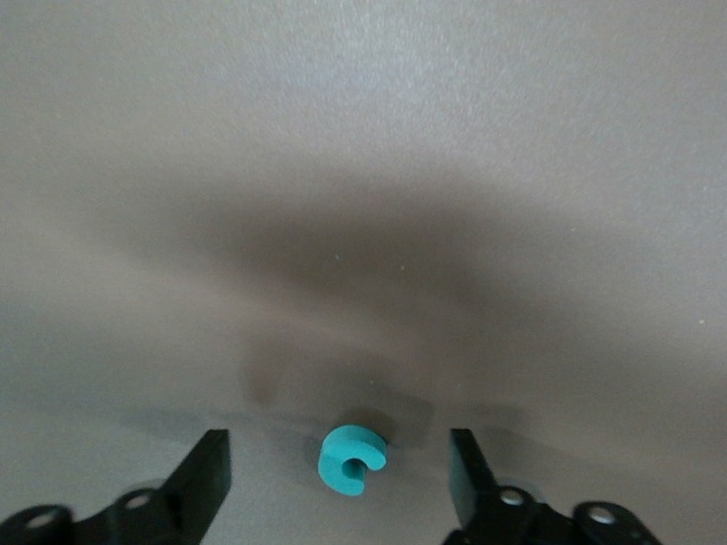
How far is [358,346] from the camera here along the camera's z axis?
0.494ft

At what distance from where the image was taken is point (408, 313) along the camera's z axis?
0.146 meters

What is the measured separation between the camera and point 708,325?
0.471 ft

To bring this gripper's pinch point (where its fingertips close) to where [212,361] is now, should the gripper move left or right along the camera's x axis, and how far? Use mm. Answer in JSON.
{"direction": "left", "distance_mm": 44}

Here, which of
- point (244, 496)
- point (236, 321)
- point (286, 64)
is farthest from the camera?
point (244, 496)

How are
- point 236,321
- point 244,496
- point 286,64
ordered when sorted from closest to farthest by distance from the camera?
point 286,64, point 236,321, point 244,496

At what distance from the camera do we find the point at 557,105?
0.125 m

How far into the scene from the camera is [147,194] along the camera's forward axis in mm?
137

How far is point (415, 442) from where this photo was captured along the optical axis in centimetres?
16.2

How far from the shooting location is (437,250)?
0.139 m

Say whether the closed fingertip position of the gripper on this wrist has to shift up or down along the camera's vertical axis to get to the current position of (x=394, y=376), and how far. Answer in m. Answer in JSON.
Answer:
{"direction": "up", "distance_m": 0.028}

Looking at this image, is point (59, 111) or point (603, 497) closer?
point (59, 111)

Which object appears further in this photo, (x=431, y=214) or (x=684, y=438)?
(x=684, y=438)

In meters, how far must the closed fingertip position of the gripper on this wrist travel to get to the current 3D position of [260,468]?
0.033

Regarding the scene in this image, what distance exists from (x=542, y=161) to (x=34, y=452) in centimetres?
21.2

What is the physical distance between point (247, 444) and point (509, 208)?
0.413 feet

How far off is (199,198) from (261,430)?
87mm

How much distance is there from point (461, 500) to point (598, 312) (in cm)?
7.4

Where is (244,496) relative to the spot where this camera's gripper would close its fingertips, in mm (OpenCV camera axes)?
(-38, 24, 8)

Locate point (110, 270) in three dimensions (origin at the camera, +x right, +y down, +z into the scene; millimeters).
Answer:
(-85, -2, 145)

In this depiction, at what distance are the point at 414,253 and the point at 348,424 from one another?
6.8 cm

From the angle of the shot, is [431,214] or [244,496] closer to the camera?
[431,214]

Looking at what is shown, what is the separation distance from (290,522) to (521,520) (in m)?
0.110

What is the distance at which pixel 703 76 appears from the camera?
0.122 metres

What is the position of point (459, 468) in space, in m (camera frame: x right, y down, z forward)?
(0.028, 0.058, 0.133)

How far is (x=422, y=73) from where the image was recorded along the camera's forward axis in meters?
0.124

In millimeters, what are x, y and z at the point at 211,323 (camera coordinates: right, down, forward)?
(-53, 16, 150)
